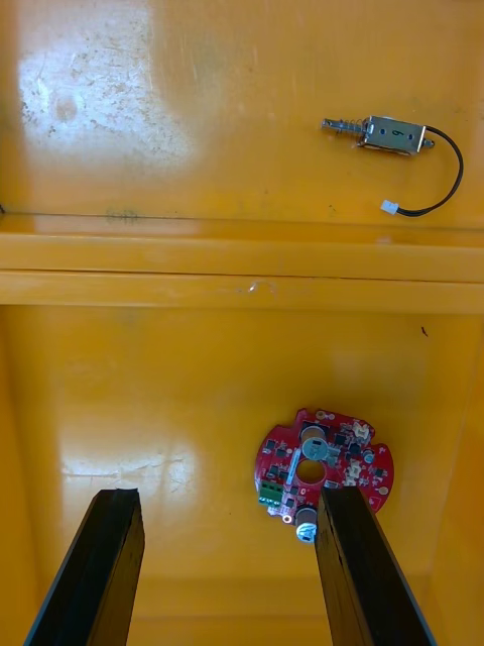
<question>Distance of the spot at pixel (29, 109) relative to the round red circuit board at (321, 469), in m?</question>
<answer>0.280</answer>
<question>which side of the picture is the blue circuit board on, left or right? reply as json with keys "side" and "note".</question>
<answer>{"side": "right", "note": "the circuit board is red, not blue"}</answer>
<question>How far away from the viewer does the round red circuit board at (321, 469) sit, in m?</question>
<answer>0.269</answer>
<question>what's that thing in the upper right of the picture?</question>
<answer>it's a small silver metal part, which looks like a solenoid, with a spring on one end and a black wire on the other.</answer>
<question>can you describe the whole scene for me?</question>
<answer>it's a view down onto a scuffed yellow-orange surface, split into two areas by a raised ridge. a small metal part with a wire sits above the ridge, and a roundish board covered in electronic components sits below it. two dark gripper fingers reach in from the bottom edge.</answer>
